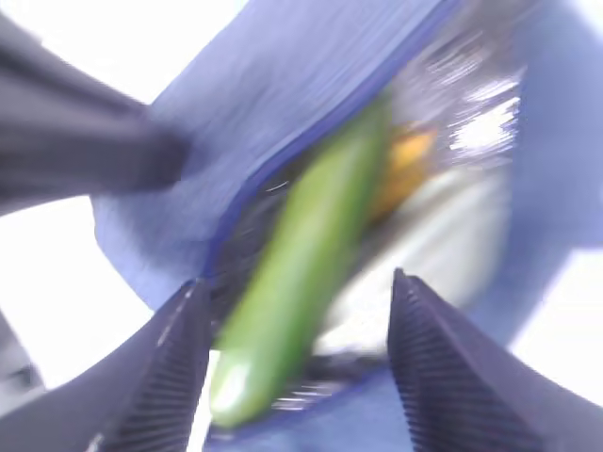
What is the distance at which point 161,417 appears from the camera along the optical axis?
0.267ft

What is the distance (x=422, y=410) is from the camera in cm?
9.6

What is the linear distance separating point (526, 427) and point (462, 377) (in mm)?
17

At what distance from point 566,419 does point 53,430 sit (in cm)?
6.7

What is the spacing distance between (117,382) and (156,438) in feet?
0.045

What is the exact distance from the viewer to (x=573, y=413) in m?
0.064

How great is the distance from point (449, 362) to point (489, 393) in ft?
0.040

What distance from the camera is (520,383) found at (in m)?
0.073

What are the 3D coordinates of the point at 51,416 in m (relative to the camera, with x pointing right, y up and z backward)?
(-0.034, -0.028, -0.063)

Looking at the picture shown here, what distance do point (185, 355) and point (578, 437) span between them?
70 millimetres

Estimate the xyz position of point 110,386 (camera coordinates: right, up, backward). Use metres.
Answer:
(-0.030, -0.027, -0.071)

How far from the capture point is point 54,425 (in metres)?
0.061

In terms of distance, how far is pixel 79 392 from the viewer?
7.0 centimetres

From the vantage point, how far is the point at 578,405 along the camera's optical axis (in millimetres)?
66

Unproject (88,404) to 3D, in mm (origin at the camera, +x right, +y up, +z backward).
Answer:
(-31, -28, -66)

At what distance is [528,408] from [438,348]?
0.075 feet

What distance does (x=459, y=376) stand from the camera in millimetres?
78

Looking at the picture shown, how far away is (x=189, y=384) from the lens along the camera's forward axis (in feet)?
0.328
